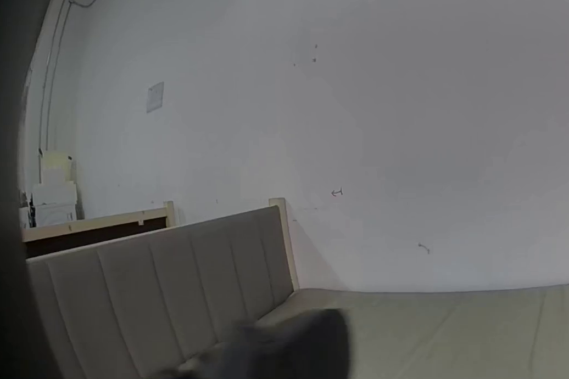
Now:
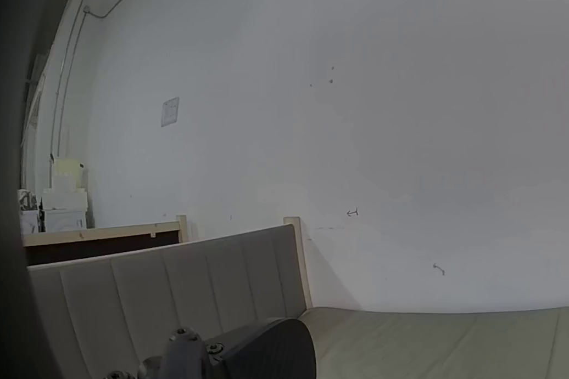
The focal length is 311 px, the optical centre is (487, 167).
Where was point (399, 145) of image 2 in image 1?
[382, 123]
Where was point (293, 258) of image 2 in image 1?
[278, 239]
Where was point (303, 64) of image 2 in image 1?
[287, 43]
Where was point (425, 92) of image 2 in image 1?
[409, 70]
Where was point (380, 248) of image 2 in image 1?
[365, 228]
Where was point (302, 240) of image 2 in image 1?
[288, 221]
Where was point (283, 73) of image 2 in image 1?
[266, 53]
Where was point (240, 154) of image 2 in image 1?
[224, 137]
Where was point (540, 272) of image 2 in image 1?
[525, 251]
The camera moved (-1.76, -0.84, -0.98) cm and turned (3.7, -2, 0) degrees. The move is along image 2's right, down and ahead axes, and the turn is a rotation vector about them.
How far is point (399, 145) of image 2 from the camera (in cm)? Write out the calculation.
In image 1: (382, 123)
Lens distortion: small
Without the rotation = (382, 123) rotated by (-3.7, 2, 0) degrees = (395, 144)
Disparity in x = 395 - 399 = -4 px, too small to triangulate
Estimated depth ≈ 114.4 cm
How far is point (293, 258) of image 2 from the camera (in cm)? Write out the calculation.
In image 1: (278, 239)
Lens distortion: too large to triangulate
Estimated depth ≈ 105.4 cm
